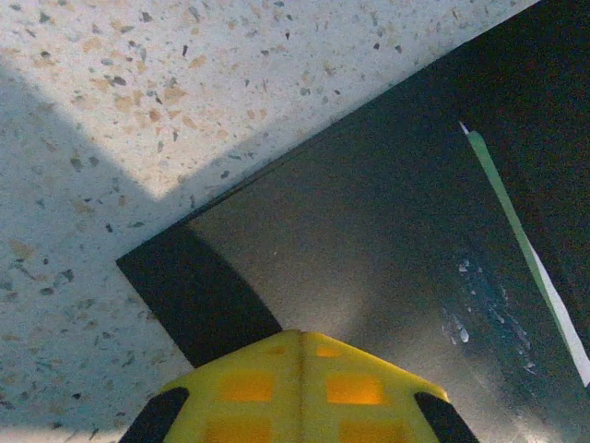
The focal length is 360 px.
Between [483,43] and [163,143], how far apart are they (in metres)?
0.113

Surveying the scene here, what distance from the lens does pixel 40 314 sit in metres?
0.071

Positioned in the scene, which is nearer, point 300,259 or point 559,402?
point 300,259

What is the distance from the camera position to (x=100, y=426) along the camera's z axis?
0.076 metres

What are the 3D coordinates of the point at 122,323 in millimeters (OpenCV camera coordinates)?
(-37, 22, 77)

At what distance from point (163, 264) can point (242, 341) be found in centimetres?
2.7

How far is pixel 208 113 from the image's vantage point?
85mm

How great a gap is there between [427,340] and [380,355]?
0.060ft

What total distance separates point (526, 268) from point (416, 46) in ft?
0.300

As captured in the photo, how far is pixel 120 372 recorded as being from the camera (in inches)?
3.04

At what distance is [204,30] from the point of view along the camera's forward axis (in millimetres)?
84

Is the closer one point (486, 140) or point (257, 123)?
point (257, 123)

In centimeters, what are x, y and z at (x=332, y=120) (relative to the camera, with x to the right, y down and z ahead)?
(1.0, -2.8, 9.9)

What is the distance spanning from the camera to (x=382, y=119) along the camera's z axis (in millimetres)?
105

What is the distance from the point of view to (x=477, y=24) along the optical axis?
0.125 meters

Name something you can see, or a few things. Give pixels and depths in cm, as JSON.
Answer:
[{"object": "letter", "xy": [516, 231], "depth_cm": 13.2}]

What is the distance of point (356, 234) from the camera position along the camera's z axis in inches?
4.00

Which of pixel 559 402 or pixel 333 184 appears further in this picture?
pixel 559 402
